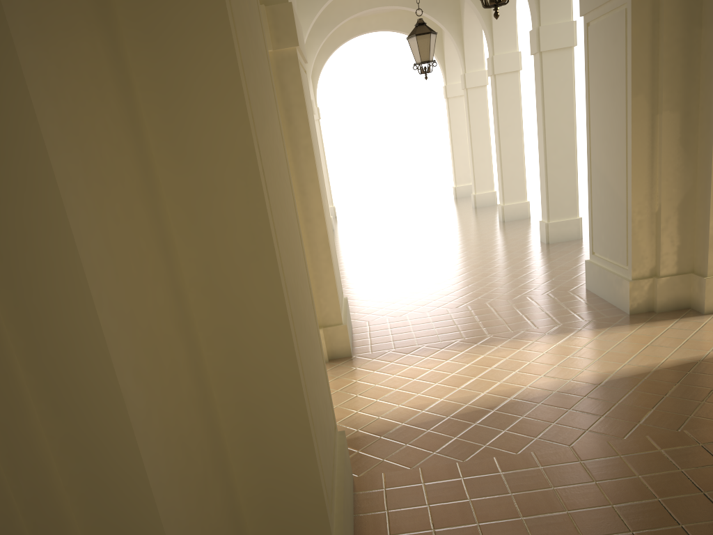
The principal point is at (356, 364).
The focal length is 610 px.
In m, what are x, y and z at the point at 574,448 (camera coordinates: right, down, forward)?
(1.71, 0.66, 4.80)

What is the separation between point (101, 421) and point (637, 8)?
280 inches

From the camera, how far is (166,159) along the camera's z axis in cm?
272

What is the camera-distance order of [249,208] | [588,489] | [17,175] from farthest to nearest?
[588,489]
[249,208]
[17,175]

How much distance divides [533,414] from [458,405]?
0.73m

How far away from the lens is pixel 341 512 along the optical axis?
12.2ft

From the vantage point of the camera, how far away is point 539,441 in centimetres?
500

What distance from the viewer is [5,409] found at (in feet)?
6.19

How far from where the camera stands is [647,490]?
4152 mm

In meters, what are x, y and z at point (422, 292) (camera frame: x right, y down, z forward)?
(1.11, -1.23, 10.32)

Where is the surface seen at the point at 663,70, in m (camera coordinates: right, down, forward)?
(3.33, -3.19, 6.62)

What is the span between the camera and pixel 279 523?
3370 mm

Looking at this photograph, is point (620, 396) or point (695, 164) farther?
point (695, 164)

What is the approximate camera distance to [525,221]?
15.7m

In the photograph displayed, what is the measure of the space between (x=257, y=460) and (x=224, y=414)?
1.02 feet

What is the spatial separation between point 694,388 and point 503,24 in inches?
484

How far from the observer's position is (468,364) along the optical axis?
685cm

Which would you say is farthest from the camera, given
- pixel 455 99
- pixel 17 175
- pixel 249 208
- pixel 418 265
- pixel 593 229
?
pixel 455 99

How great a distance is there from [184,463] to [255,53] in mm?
2167

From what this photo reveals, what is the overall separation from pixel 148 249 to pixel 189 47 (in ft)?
2.90

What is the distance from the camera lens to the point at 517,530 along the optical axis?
396 cm

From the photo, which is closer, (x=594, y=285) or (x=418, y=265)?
(x=594, y=285)

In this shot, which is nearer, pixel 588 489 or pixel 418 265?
pixel 588 489
